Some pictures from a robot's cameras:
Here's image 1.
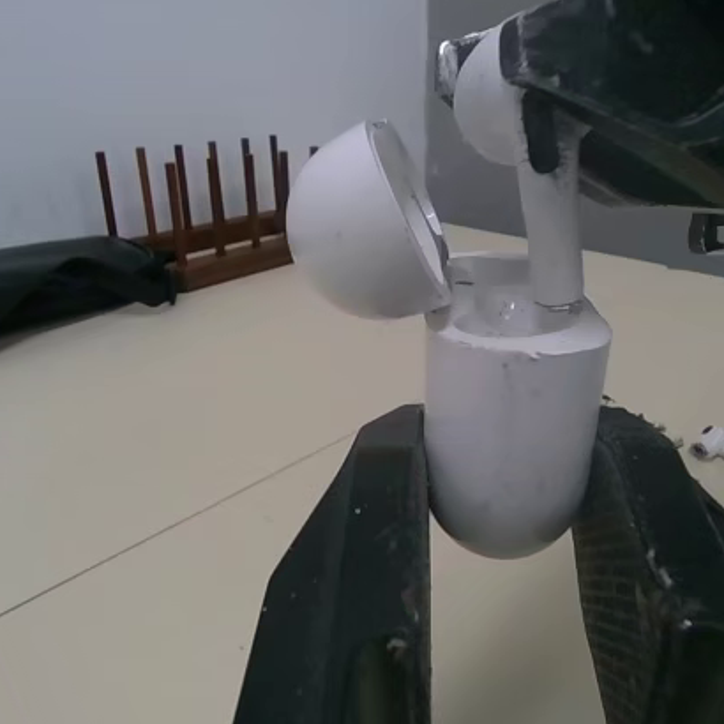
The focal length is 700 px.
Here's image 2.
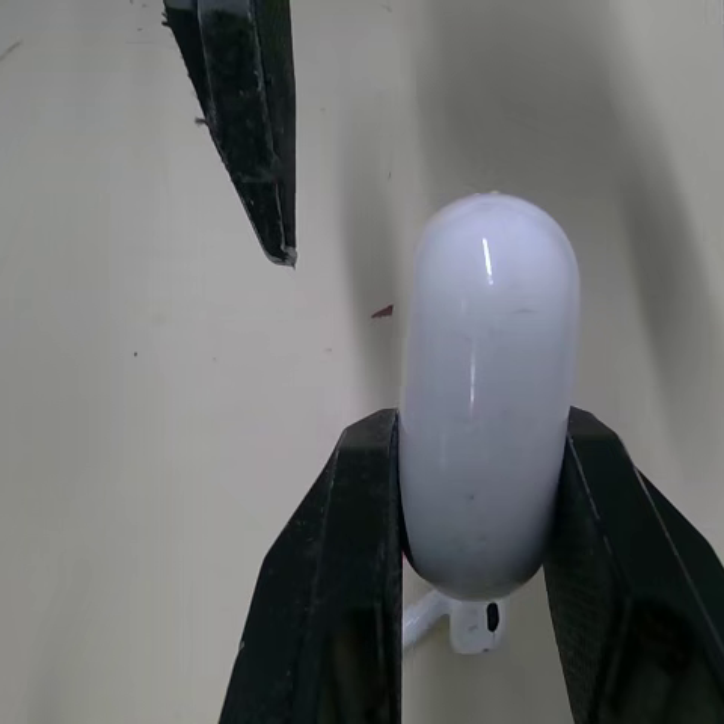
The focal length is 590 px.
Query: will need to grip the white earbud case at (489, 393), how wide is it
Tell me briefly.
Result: About 0.8 inches across.
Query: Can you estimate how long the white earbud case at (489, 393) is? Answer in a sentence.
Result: It measures roughly 2.0 inches.
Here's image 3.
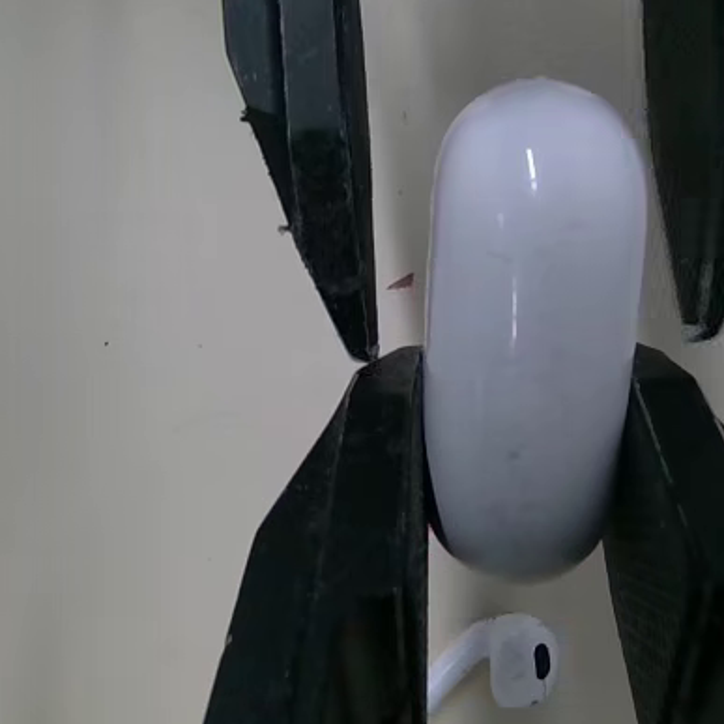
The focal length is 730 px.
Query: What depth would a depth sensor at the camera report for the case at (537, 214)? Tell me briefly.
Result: About 2.7 inches.
